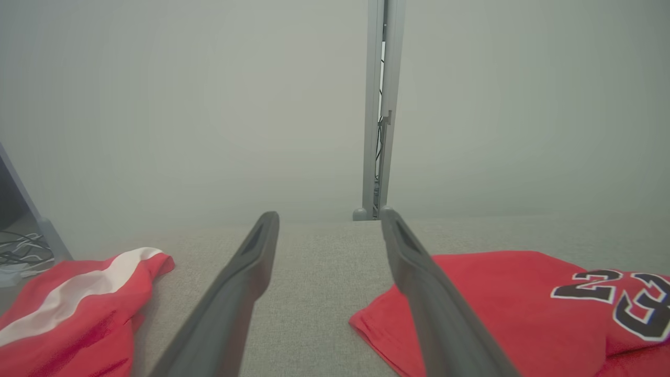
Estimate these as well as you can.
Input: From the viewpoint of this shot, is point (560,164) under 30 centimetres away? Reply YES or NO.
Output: NO
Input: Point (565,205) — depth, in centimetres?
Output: Around 73.1 centimetres.
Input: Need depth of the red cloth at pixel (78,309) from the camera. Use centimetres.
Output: Depth: 21.8 centimetres.
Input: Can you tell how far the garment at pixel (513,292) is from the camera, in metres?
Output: The camera is 0.224 metres from the garment at pixel (513,292).
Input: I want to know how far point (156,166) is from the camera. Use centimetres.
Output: Close to 65.0 centimetres.
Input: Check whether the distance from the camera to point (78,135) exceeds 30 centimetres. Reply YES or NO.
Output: YES
